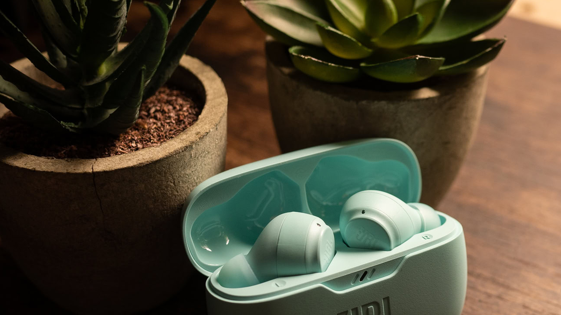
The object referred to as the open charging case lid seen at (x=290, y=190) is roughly 0.060 metres long.
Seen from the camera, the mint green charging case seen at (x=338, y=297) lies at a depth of 0.205 metres.
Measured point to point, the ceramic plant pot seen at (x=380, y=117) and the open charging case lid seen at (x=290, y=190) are 0.030 metres apart.
